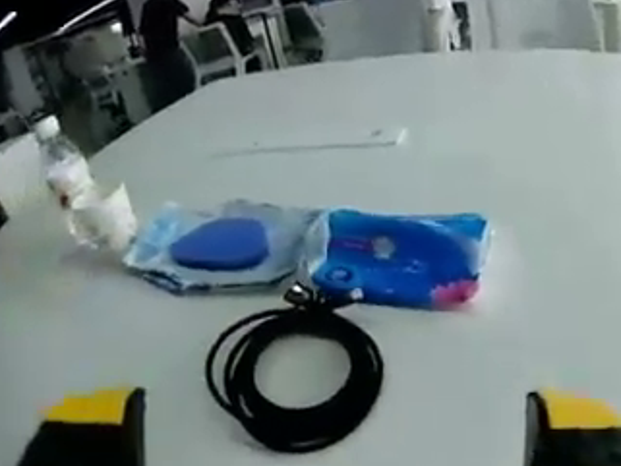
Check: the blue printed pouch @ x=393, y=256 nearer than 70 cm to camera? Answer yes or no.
yes
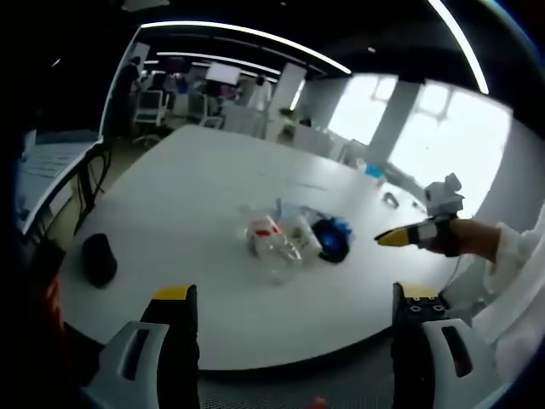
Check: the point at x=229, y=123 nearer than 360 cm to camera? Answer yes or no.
yes
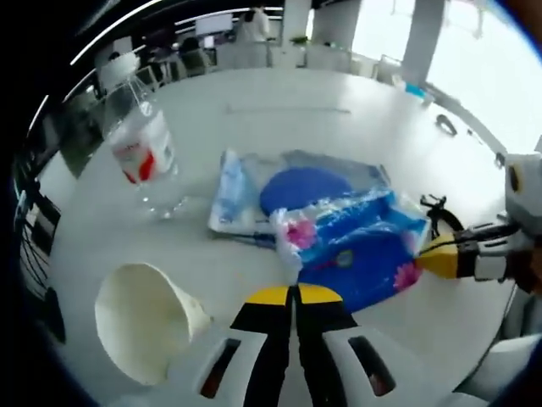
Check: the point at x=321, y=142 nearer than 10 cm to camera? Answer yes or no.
no
